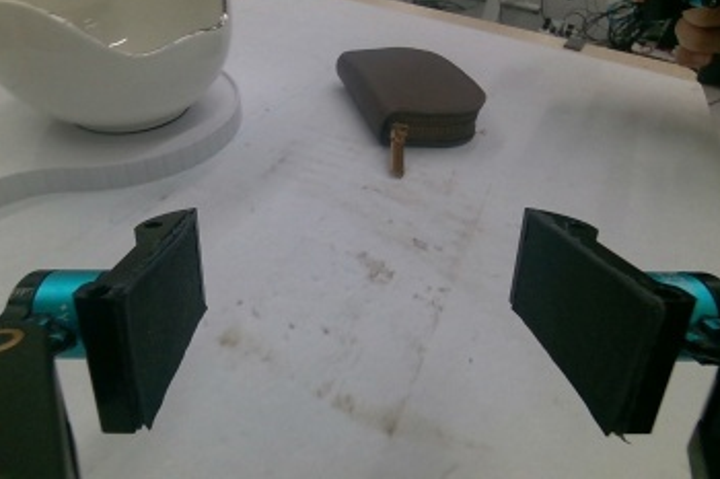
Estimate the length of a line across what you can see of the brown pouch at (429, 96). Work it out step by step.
Physical size ≈ 9.1 cm
Endpoints: (352, 96), (484, 96)
Size in pixels = 484 - 352 = 132 px
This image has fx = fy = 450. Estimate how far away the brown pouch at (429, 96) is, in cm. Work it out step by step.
Depth = focal length × physical size / size in pixels = 450 × 9.1 / 132 = 31.0 cm
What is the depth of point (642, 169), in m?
0.305
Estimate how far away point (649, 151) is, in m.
0.326
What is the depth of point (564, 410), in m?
0.167
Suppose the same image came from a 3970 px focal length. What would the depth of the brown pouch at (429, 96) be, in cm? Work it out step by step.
Depth = focal length × physical size / size in pixels = 3970 × 9.1 / 132 = 273.7 cm
